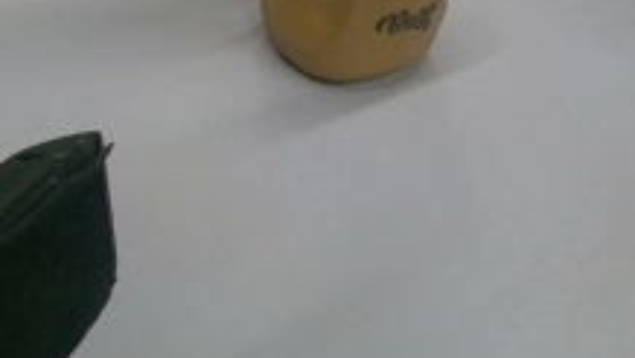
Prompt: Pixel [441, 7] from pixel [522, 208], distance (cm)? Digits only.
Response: 9.8

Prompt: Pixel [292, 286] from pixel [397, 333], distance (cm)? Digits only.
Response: 3.5

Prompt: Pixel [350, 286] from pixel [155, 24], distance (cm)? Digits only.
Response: 16.1

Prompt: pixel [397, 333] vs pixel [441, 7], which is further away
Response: pixel [441, 7]

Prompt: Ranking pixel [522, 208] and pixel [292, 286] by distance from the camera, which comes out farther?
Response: pixel [522, 208]

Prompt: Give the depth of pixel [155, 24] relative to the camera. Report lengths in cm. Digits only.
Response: 29.1

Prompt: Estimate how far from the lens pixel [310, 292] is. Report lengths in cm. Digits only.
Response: 20.3

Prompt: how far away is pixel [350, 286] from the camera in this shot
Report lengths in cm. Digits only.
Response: 20.6

